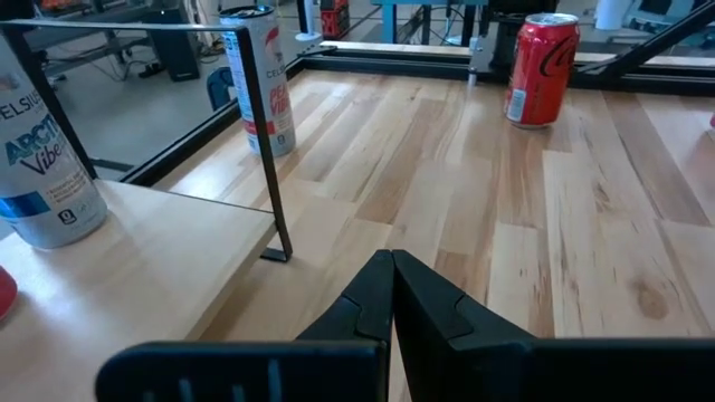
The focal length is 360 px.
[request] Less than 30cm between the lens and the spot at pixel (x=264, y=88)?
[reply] no
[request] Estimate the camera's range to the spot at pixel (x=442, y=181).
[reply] The camera is 38.1cm from the spot at pixel (x=442, y=181).
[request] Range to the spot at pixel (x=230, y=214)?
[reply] Estimated at 28.3cm.
